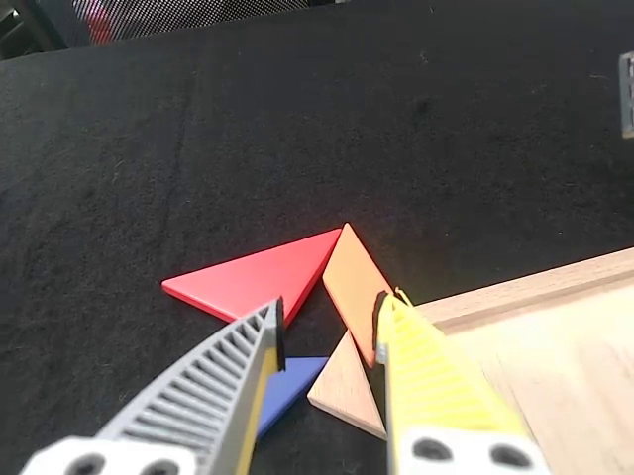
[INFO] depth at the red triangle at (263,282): 21 cm
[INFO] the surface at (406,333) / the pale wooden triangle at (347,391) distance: 7 cm
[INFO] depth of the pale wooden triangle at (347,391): 18 cm
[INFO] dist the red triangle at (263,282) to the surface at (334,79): 18 cm
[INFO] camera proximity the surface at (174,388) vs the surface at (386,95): the surface at (174,388)
